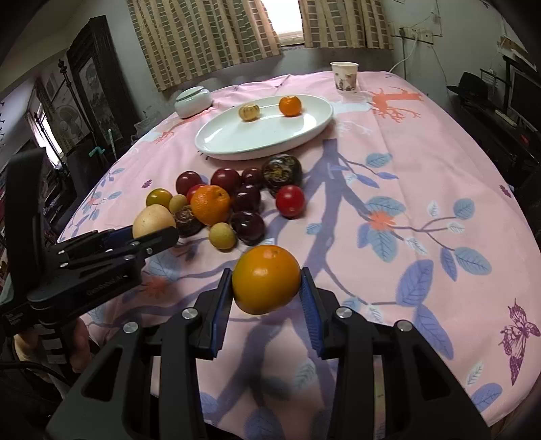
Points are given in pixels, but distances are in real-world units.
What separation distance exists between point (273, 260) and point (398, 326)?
68 mm

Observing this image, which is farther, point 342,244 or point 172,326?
point 342,244

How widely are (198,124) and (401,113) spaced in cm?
49.4

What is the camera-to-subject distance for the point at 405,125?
272mm

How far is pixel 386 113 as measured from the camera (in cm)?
31.1

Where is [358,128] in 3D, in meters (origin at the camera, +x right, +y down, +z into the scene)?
(0.149, -0.152, 0.296)

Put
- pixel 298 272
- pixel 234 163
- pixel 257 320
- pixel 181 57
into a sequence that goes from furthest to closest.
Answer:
pixel 181 57 > pixel 234 163 > pixel 257 320 > pixel 298 272

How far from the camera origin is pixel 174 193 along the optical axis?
0.980ft

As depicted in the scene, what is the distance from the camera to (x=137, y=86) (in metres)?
1.204

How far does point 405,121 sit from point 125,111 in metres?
1.895

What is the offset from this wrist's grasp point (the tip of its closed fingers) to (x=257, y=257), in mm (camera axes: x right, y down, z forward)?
(-7, -17, -22)

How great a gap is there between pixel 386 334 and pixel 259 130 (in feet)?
1.220

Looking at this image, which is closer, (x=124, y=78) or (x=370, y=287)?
(x=370, y=287)

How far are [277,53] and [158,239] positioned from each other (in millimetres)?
1234

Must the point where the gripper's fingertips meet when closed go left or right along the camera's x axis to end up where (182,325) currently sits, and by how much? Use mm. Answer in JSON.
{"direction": "left", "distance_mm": 33}

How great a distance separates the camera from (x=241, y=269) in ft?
0.350

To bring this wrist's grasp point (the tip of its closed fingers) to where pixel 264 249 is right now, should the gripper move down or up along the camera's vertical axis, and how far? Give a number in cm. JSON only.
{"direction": "up", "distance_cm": 2.1}

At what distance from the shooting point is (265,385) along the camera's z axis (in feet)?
0.326

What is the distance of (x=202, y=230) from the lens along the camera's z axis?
22.7 centimetres

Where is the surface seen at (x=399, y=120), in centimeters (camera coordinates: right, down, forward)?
(23.6, -18.0, 28.5)

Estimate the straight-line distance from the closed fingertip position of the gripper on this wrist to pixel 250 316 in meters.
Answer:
0.035

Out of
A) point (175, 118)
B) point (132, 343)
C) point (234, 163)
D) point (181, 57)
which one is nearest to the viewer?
point (132, 343)

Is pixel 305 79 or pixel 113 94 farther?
pixel 113 94

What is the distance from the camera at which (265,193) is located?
0.247 metres

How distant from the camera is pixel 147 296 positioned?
0.167 meters

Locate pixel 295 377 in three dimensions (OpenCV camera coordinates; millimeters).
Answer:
(17, 96, 100)

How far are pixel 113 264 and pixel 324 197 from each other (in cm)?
20.2
